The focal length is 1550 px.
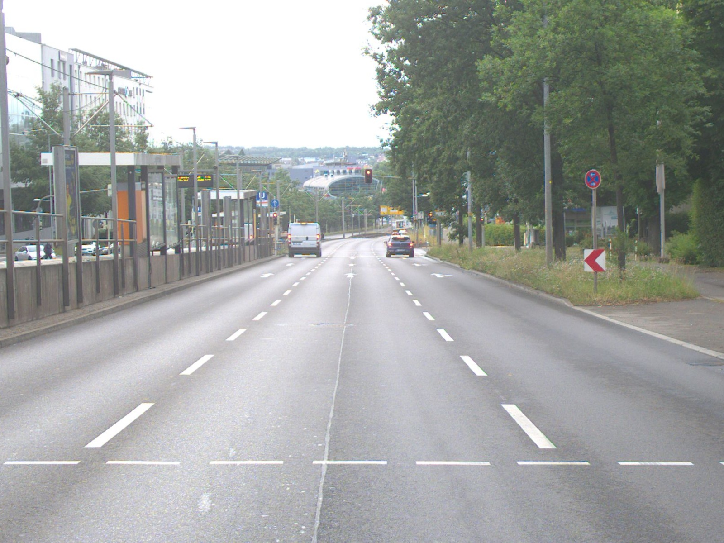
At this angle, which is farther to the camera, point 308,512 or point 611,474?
point 611,474

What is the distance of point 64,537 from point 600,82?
3105 centimetres

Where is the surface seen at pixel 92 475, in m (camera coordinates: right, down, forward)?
(-1.79, 1.34, 10.28)

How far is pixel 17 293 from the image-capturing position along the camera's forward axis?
24388 mm

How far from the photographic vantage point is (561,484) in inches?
387

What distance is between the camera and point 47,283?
26644 mm

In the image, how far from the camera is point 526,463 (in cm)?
1073

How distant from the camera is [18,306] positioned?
2450 centimetres

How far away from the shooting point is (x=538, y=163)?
47582 mm

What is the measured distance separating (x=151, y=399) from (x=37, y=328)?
9.91 metres

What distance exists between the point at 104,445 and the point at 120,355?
8562mm

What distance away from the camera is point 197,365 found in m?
18.6

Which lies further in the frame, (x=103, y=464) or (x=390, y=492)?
(x=103, y=464)

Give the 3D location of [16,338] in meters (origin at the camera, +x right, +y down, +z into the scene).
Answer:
(-4.86, 0.93, 21.83)

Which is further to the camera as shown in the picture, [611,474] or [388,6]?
[388,6]

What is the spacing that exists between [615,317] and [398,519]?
69.4ft

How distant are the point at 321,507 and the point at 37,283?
1759 centimetres

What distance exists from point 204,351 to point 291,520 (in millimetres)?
12476

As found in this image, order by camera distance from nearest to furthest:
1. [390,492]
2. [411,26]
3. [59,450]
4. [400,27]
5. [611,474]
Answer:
[390,492] → [611,474] → [59,450] → [411,26] → [400,27]

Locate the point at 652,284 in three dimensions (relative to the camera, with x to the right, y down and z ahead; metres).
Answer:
(6.58, 0.30, 35.07)

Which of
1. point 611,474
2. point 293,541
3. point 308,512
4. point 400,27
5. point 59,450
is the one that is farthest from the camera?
point 400,27

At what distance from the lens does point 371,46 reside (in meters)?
47.8

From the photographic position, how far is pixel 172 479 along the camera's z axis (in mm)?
10008
